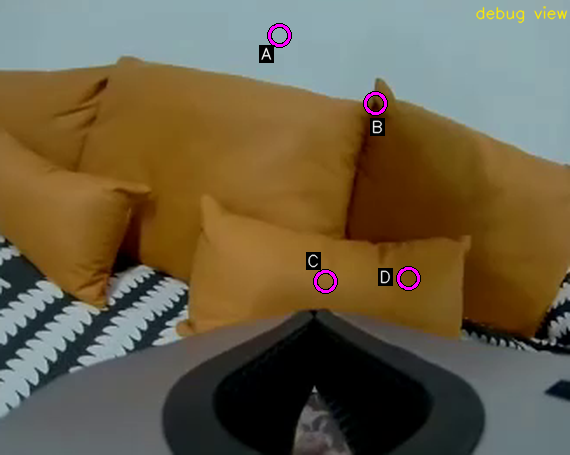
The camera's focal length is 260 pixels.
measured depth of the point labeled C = 27.5cm.
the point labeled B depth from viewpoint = 38.1cm.
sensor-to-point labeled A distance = 47.9cm.
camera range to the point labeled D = 27.4cm.
